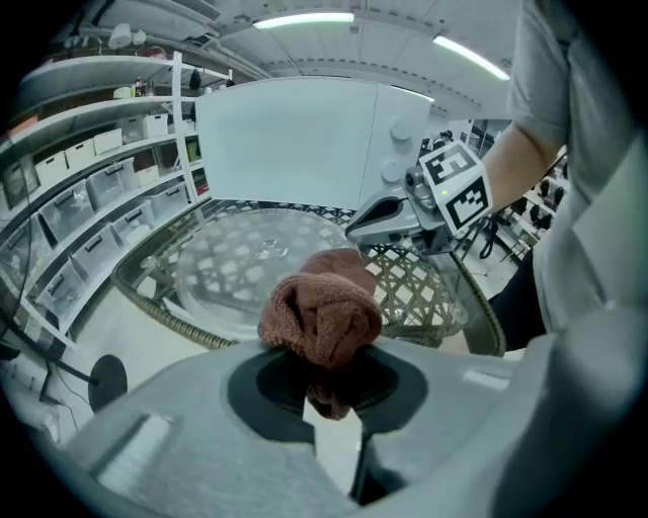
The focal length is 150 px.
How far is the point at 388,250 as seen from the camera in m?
0.265

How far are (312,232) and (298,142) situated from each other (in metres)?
0.173

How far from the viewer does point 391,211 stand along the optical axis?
0.724 ft

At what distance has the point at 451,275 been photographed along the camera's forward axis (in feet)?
0.738

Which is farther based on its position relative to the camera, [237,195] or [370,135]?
[237,195]

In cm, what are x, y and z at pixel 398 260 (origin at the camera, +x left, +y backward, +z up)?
(-12.8, -24.6, -0.9)

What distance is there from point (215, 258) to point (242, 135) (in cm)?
24.5

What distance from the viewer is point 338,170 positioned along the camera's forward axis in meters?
0.270

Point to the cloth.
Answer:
(324, 309)

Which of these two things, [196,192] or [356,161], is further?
[196,192]

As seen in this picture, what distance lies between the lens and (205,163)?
10.51 inches

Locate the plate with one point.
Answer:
(238, 264)

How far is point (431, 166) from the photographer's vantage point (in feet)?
0.487

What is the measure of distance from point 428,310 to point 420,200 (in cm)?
14.3

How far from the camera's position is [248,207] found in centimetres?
35.8

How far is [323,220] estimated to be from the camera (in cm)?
30.7

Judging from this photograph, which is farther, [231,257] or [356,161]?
[356,161]

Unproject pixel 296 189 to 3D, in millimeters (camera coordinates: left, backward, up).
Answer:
(58, -304, 138)

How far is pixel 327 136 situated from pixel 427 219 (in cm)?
21.9
